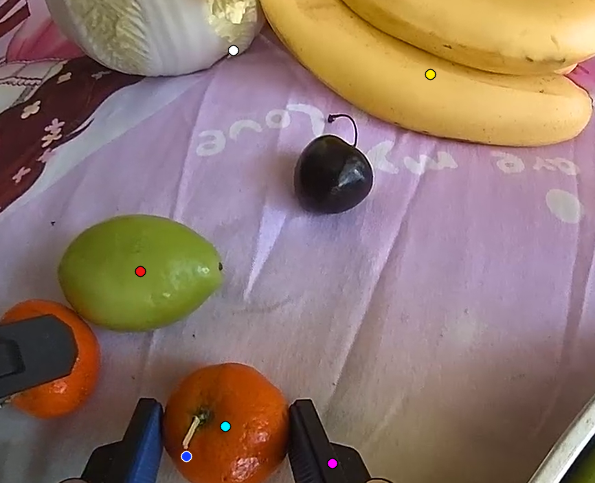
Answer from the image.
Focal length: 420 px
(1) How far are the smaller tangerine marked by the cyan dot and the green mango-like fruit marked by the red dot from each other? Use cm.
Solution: 5.1 cm
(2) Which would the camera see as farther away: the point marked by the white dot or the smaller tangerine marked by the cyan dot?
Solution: the point marked by the white dot
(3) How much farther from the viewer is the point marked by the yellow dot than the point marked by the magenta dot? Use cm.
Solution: 7.6 cm
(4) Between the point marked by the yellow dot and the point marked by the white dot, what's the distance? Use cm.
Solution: 10.0 cm
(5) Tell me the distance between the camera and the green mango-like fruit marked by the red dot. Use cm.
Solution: 11.8 cm
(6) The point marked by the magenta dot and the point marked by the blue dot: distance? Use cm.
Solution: 4.1 cm
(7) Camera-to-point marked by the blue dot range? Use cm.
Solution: 10.0 cm
